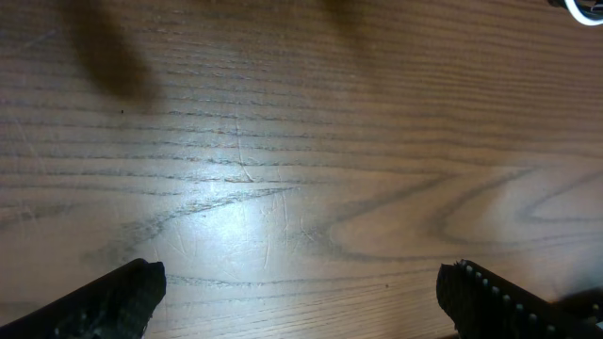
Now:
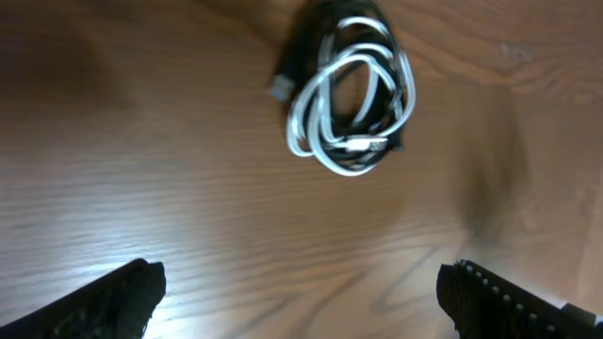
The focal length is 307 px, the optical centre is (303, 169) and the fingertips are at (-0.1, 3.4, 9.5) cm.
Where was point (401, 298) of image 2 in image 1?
[552, 213]
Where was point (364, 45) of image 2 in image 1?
out of view
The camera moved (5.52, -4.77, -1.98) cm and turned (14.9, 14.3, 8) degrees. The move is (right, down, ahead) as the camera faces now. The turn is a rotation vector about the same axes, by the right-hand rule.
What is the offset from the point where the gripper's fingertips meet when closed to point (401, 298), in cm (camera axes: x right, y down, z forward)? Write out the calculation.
Same point in image 1: (552, 213)
Lens distortion: small
With the camera's turn undone = (552, 213) rotated by (-14.9, -14.3, -8) degrees = (462, 258)
Shift in x = 462 − 401 = 61 px
Pixels from centre = 462 − 303 = 159 px
Depth = (focal length × move right − pixels from centre × move ahead) / shift = (307 × 5.52 − 159 × (-1.98)) / 61 = (1694.64 − (-314.82)) / 61 = 2009.46 / 61 = 32.9 cm
Right of the camera = (x − centre x) × depth / focal length = (401 − 303) × 32.9 / 307 = 10.5 cm
Down from the camera = (y − centre y) × depth / focal length = (298 − 169) × 32.9 / 307 = 13.8 cm
Offset = (right, down, depth) − fingertips = (10.5, 13.8, 32.9) − (-0.1, 3.4, 9.5) = (10.6, 10.4, 23.4) cm
Would closing now pinch that exact spot? no
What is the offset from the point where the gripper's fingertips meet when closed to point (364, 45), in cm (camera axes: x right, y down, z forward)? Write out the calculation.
Same point in image 1: out of view, so can't triangulate
Depth ≈ 19.6 cm
Right of the camera = (x − centre x) × depth / focal length = (364 − 303) × 19.6 / 307 = 3.9 cm
Down from the camera = (y − centre y) × depth / focal length = (45 − 169) × 19.6 / 307 = -7.9 cm
Offset = (right, down, depth) − fingertips = (3.9, -7.9, 19.6) − (-0.1, 3.4, 9.5) = (4.0, -11.3, 10.1) cm
Would closing now pinch that exact spot? no
